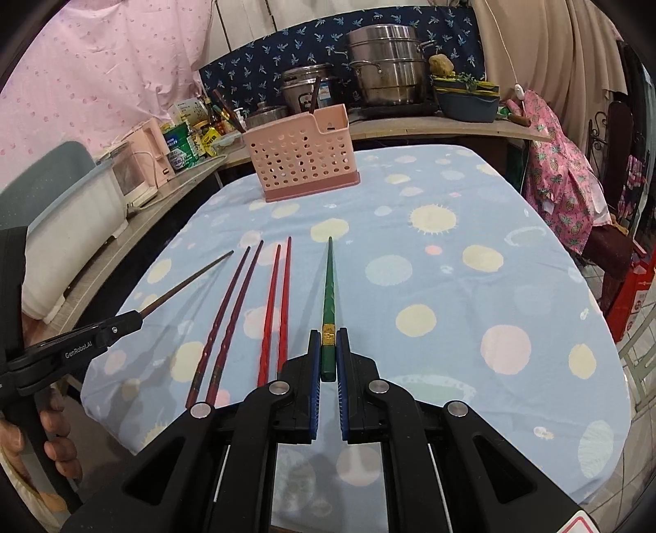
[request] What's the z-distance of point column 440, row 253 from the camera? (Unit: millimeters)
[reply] around 256mm
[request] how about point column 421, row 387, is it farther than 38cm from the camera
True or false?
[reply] false
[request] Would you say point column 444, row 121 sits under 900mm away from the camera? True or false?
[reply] true
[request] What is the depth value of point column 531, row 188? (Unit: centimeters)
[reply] around 64.9cm
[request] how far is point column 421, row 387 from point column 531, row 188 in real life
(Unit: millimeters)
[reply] around 897mm
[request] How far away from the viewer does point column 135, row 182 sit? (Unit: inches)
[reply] around 25.6in
